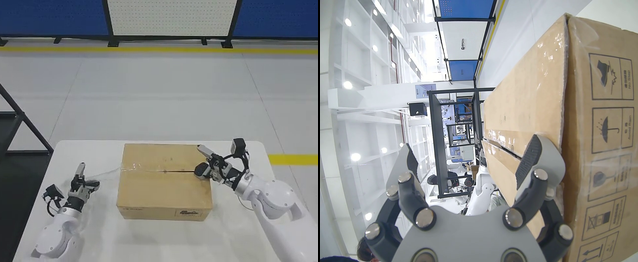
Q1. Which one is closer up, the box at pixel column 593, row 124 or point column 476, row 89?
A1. That would be the box at pixel column 593, row 124.

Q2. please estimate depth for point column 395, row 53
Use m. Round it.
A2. Estimated at 4.2m.

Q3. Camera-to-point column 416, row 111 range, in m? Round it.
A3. Close to 3.8m.

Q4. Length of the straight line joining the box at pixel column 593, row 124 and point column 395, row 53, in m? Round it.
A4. They're about 5.9m apart.

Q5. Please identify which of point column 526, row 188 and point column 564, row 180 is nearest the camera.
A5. Should be point column 526, row 188.

